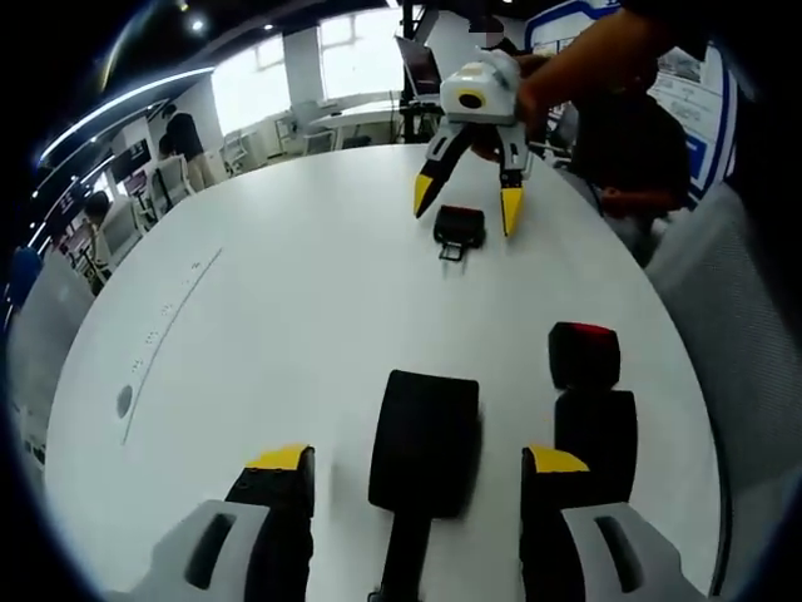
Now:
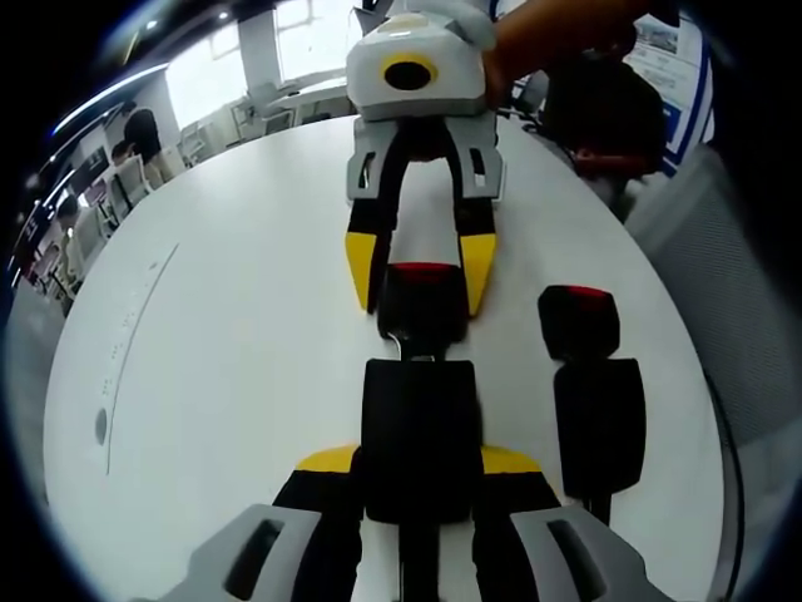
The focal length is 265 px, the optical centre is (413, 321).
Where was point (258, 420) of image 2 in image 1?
[285, 414]
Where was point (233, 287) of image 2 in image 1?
[274, 294]
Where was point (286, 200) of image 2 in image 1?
[328, 220]
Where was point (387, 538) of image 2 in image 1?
[384, 526]
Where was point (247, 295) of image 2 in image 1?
[287, 303]
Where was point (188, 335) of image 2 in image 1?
[226, 331]
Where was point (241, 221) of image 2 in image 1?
[284, 234]
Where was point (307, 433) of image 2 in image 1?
[329, 429]
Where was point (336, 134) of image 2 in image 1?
[378, 160]
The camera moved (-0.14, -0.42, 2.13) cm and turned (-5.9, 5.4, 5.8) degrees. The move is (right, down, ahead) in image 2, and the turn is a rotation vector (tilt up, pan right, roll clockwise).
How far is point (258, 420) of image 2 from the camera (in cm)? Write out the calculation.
Same point in image 1: (285, 414)
Lens distortion: too large to triangulate
Depth by eye ~ 12.9 cm
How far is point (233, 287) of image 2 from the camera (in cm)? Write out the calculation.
Same point in image 1: (274, 294)
Lens distortion: too large to triangulate
Depth by eye ~ 18.5 cm
